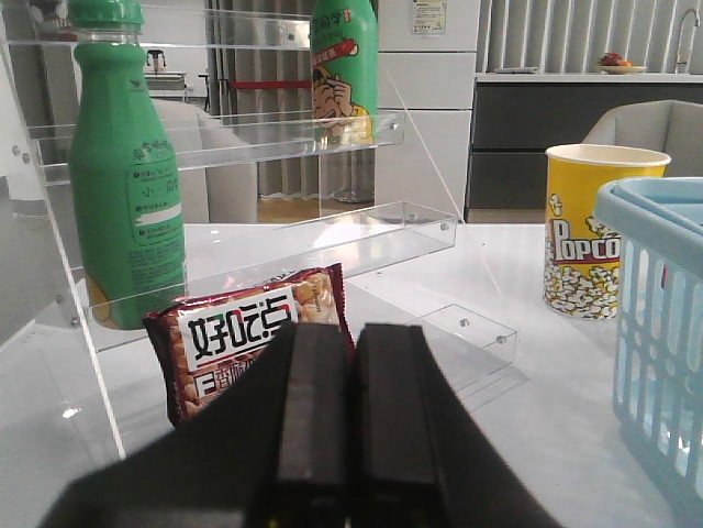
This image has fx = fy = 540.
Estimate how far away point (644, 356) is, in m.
0.36
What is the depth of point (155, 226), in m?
0.34
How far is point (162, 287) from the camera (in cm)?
35.7
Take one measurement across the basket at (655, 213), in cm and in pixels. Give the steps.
Real span ≈ 20.7 cm
Edge pixels: (648, 178), (648, 471)
Span in the image = 471 - 178 = 293 px
